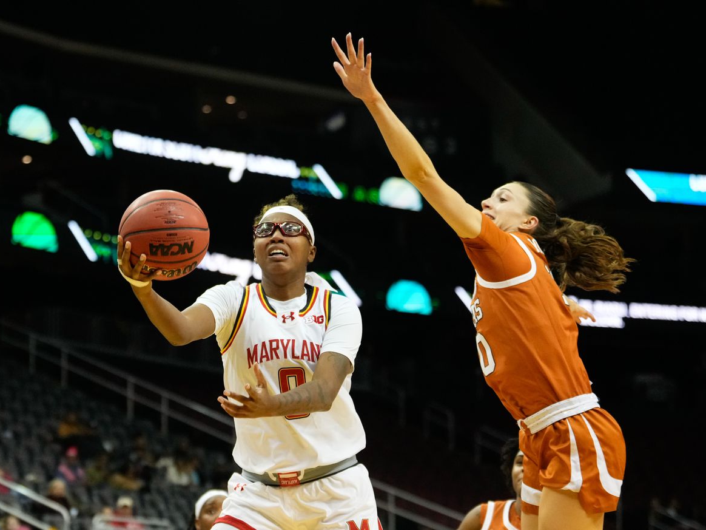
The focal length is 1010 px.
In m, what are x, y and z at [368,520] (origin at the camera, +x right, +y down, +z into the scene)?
(0.08, 1.28, 5.07)

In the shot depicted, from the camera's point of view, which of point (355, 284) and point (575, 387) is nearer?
point (575, 387)

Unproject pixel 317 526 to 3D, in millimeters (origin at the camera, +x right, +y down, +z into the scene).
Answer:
(-177, 1300, 5020)

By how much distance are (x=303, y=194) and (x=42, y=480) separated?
12705 mm

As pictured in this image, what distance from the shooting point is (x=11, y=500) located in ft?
41.0

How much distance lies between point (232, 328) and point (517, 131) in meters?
25.8

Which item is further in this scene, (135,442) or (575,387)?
(135,442)

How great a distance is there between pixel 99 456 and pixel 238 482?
10.8m

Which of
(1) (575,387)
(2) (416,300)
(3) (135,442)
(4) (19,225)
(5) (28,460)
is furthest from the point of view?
(2) (416,300)

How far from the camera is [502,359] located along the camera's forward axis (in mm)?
4590

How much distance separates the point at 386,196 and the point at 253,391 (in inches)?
876

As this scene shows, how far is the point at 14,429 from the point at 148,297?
1246 centimetres

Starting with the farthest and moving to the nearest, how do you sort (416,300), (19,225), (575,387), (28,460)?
(416,300) > (19,225) > (28,460) > (575,387)

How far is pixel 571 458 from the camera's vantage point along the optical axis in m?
4.37

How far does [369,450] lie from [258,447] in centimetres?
1895

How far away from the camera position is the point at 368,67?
4.38 m

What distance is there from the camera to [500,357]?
460 centimetres

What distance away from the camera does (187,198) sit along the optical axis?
5.18m

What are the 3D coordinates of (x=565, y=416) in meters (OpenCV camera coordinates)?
(0.94, 0.67, 4.46)

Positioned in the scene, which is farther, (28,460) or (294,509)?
(28,460)

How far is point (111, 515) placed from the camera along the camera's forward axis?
519 inches

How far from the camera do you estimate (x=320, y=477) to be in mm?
5066

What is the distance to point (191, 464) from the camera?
668 inches
